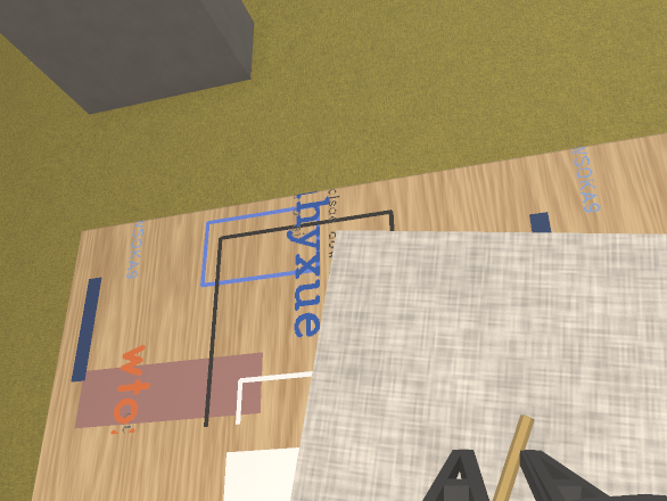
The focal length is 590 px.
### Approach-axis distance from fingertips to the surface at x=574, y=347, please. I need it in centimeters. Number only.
17.0

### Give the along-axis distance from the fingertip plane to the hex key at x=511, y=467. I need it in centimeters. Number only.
13.7

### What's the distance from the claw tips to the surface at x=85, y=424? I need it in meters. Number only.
0.321

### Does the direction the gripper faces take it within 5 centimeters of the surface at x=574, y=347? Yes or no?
No.

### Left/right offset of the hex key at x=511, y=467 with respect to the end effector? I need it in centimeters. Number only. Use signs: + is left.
-3.8

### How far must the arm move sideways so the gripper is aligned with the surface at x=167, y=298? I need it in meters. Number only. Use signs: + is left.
0.174

